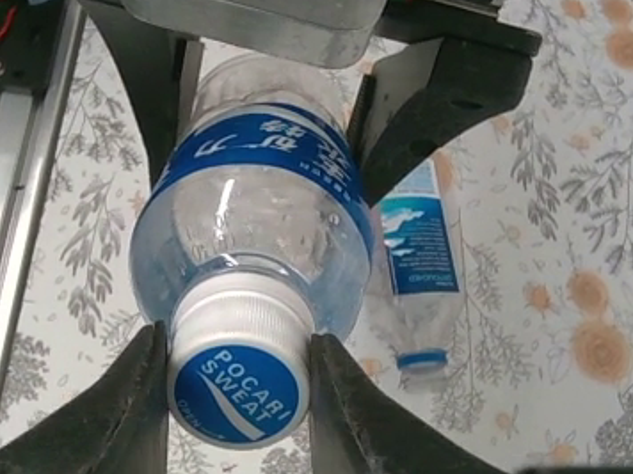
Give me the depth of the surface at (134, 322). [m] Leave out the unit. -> 0.427
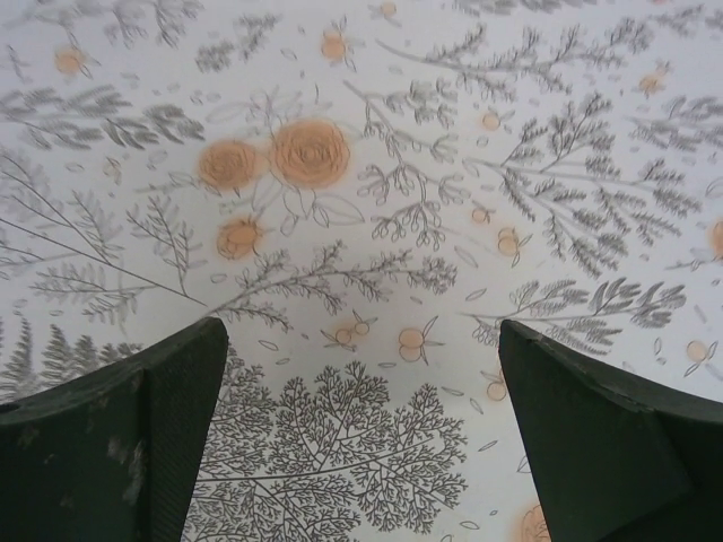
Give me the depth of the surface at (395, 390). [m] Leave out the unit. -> 0.194
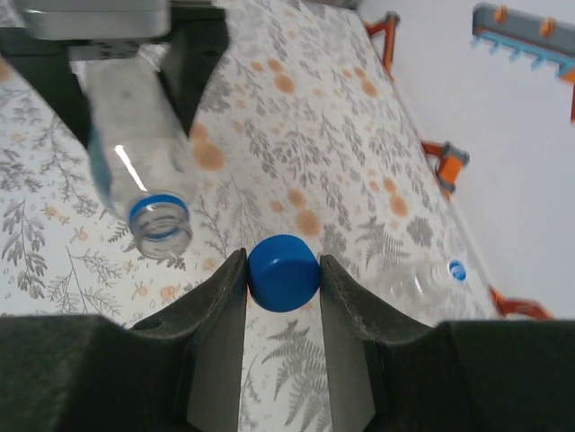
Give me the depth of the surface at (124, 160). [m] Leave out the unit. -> 0.176
